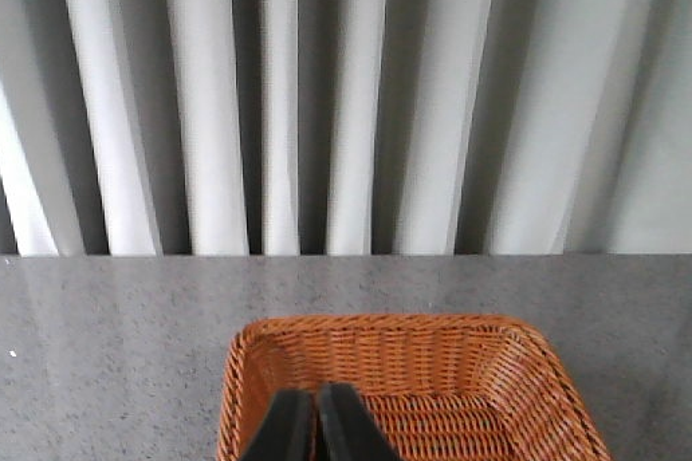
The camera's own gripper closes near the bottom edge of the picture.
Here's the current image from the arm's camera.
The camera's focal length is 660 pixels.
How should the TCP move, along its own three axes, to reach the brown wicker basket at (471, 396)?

Right 12.0 centimeters, then down 21.0 centimeters, then forward 35.9 centimeters

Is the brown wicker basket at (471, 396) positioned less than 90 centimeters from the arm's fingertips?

Yep

